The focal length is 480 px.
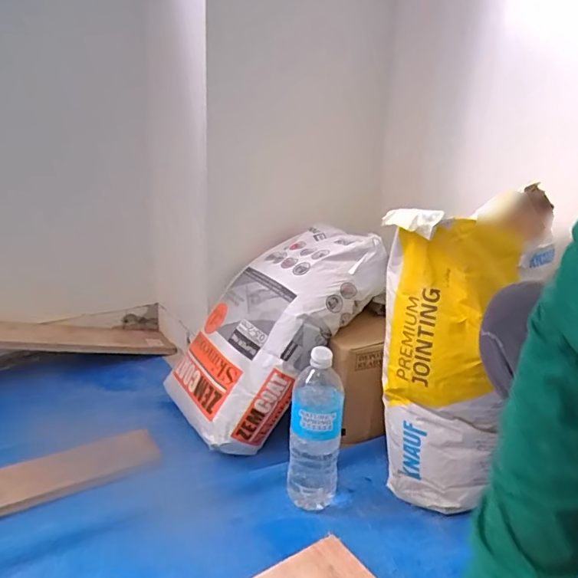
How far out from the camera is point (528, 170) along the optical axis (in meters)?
1.119

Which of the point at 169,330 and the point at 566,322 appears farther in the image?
the point at 169,330

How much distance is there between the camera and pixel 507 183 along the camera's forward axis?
1.120 meters

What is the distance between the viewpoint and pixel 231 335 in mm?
888

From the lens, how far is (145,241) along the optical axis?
1.074m

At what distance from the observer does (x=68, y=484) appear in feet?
2.536

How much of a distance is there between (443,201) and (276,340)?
553mm

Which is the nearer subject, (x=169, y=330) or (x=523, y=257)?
(x=523, y=257)

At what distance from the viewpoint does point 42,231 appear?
92.5cm

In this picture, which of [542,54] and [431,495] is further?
[542,54]

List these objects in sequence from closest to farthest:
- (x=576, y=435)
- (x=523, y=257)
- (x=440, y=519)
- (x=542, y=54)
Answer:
(x=576, y=435) → (x=523, y=257) → (x=440, y=519) → (x=542, y=54)

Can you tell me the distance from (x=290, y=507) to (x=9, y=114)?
674 mm

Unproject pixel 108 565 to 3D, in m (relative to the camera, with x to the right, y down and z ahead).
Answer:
(-0.239, 0.366, 0.640)

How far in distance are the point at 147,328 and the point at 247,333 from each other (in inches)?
22.18

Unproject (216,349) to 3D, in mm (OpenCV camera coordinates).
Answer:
(-136, 114, 906)

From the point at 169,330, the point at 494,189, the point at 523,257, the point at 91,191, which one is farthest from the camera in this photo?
the point at 169,330

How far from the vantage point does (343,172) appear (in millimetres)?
1051

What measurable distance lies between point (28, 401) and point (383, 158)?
91.6cm

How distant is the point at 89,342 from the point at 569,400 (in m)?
1.051

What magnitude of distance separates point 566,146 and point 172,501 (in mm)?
1115

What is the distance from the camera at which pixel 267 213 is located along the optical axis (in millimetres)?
1098

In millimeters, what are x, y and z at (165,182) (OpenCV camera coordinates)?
(-223, -192, 875)

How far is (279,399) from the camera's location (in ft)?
2.767
